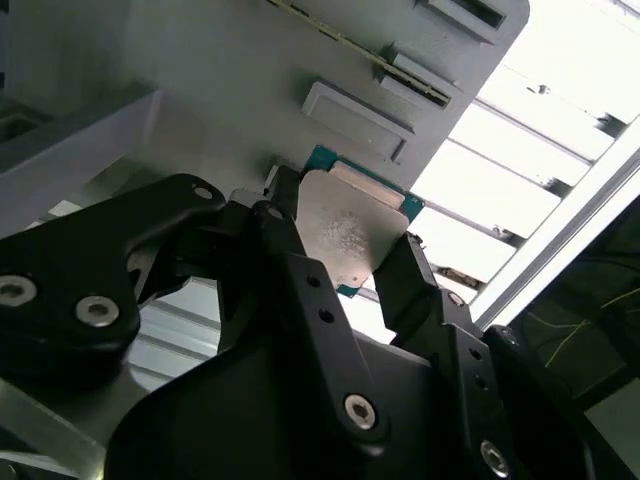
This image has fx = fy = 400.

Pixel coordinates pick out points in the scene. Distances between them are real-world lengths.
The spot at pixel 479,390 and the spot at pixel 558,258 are 210 mm apart.
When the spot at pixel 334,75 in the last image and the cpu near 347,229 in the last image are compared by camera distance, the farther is the spot at pixel 334,75 in the last image.
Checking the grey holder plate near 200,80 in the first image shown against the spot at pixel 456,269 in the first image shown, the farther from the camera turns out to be the spot at pixel 456,269 in the first image shown.
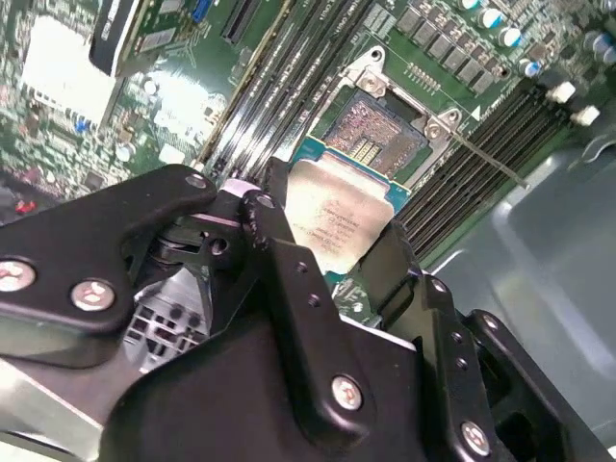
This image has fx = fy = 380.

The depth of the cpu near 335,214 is 144 mm.
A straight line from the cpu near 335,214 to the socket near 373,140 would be 95 mm long.
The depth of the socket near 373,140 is 222 mm.
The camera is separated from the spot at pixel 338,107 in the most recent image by 214 mm.
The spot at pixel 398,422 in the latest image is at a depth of 71 mm.
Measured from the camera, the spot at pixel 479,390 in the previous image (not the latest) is 81 mm away.
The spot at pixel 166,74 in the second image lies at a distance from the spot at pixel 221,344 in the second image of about 187 mm.
